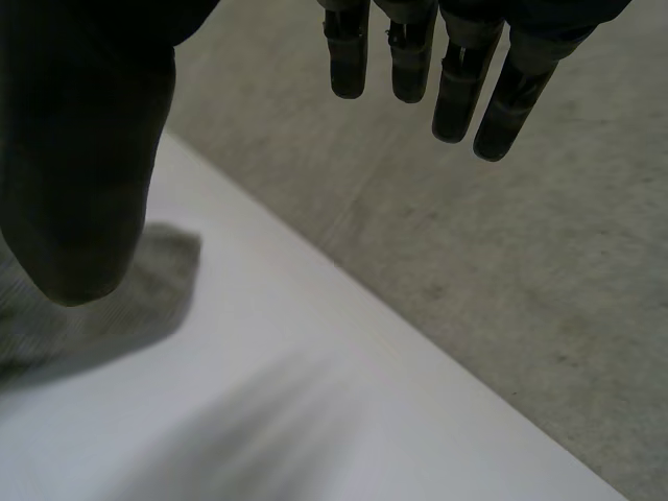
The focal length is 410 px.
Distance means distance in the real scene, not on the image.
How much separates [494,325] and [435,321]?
9.0 cm

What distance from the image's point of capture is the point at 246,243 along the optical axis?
626mm

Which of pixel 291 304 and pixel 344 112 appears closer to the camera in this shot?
pixel 291 304

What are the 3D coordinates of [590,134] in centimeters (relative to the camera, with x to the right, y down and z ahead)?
(35.7, -15.5, 55.9)

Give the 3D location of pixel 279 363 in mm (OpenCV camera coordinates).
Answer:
(-53, 121, 427)

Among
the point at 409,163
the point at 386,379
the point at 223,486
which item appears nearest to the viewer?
the point at 223,486

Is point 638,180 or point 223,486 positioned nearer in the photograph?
point 223,486

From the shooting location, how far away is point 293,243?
28.18 inches

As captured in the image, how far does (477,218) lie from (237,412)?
0.45m

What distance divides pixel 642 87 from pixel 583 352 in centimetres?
36.6

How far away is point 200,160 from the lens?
820mm

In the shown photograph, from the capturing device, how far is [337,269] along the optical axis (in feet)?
2.35

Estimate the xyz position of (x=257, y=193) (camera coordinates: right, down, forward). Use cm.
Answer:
(-14.0, -10.3, 79.1)

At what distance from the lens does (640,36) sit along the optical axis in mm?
526

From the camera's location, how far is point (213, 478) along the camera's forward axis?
29.3cm

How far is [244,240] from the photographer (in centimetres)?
63.3

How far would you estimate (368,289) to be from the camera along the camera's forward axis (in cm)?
71.2

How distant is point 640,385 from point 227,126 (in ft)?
2.63

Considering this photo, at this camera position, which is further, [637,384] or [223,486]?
[637,384]

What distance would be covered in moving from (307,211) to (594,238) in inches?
17.80

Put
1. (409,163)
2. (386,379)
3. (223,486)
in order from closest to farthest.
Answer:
(223,486) < (386,379) < (409,163)

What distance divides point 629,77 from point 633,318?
1.058 ft

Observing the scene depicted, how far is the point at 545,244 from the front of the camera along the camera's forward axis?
0.59 m
